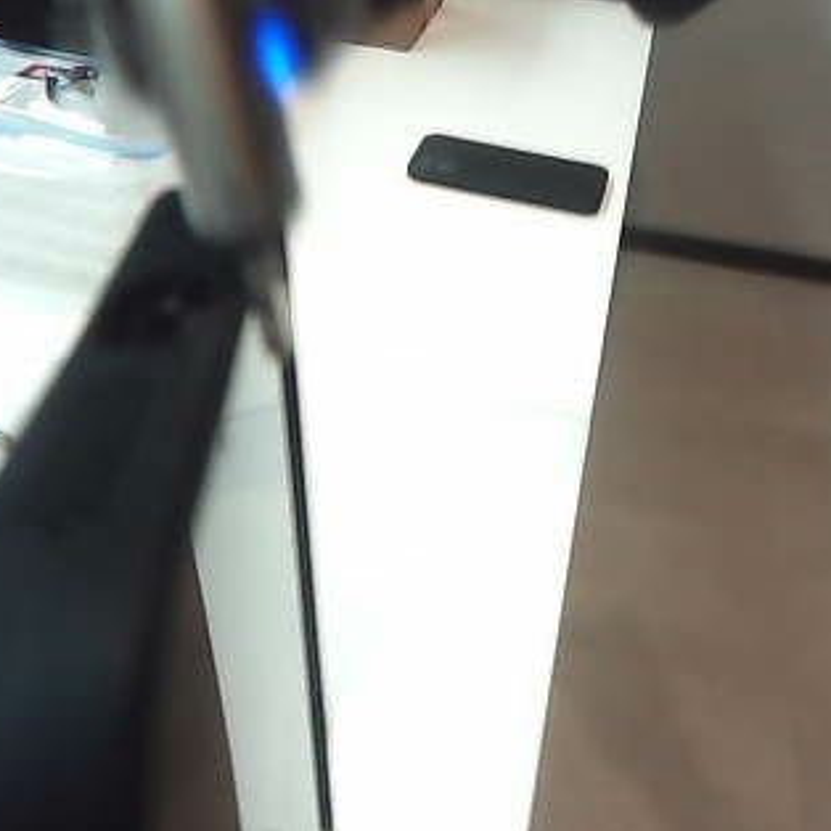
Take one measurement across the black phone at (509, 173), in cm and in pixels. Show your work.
Real size ≈ 16.7 cm
Opposite edges: (413, 154), (605, 193)
Size in pixels = √((605 - 413)² + (193 - 154)²) = 196 px
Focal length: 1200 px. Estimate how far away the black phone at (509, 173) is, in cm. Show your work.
Depth = focal length · real size / size in pixels = 1200 · 16.7 / 196 = 102.2 cm
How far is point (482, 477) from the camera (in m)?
0.718
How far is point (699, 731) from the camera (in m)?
1.526
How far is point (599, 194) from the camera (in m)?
1.005
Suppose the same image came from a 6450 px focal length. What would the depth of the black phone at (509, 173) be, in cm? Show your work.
Depth = focal length · real size / size in pixels = 6450 · 16.7 / 196 = 549.6 cm
